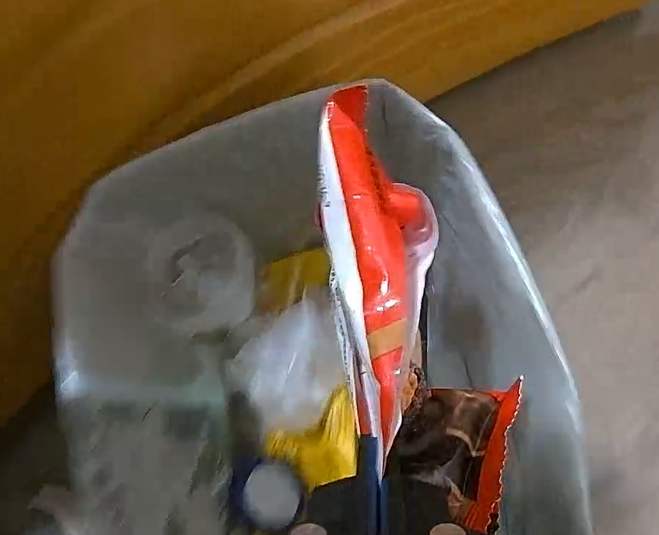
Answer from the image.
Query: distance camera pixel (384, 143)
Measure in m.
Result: 0.230 m
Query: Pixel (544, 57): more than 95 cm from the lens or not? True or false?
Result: False
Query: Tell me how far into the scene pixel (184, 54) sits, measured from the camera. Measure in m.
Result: 0.192 m
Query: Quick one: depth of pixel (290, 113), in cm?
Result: 20.9 cm
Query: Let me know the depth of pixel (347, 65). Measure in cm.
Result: 26.0 cm
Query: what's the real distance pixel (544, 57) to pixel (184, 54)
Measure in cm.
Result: 37.2 cm
